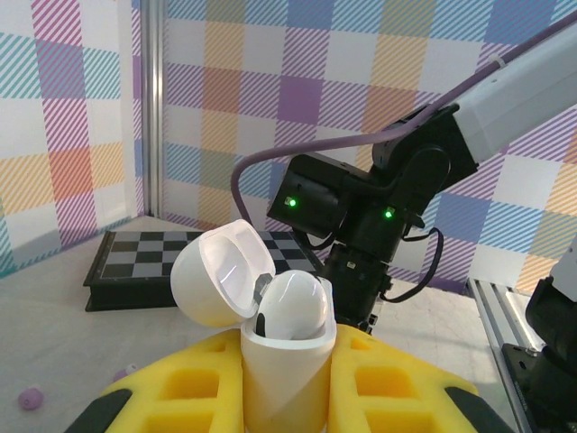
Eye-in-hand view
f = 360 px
1. how much farther is point <509, 22> compared to point <191, 363>
A: 881 millimetres B: 505 millimetres C: 289 millimetres
B
2. From where this photo was taken, how far away is the charging case @ <284, 361>?
A: 99 millimetres B: 68 millimetres
B
3. Estimate depth: point <555, 274>.
A: 371 millimetres B: 111 millimetres C: 248 millimetres D: 166 millimetres
A
4. Work out how far point <60, 382> is from the camera's viewpoint.
A: 187 millimetres B: 714 millimetres C: 366 millimetres D: 1396 millimetres
C
5. depth of point <401, 200>
A: 512 millimetres B: 285 millimetres
B
6. How far does the camera sit from point <22, 58>?
A: 871 millimetres B: 528 millimetres
B
7. In the actual world, point <392, 313> is how far from the charging case @ <284, 361>?
A: 536 millimetres B: 286 millimetres
A
